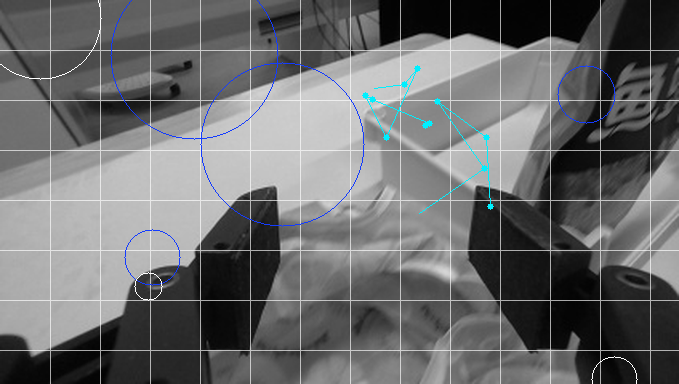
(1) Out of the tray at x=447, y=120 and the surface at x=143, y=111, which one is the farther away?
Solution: the surface at x=143, y=111
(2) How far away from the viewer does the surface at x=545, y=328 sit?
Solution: 7.1 centimetres
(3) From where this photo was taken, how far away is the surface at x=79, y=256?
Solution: 29.5 centimetres
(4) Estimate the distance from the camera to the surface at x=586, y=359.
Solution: 6.4 centimetres
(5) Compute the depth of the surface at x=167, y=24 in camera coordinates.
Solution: 125.9 centimetres
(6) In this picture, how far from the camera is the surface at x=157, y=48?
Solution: 128.4 centimetres
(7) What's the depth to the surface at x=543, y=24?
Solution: 103.3 centimetres
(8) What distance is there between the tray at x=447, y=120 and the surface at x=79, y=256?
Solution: 37.0 centimetres
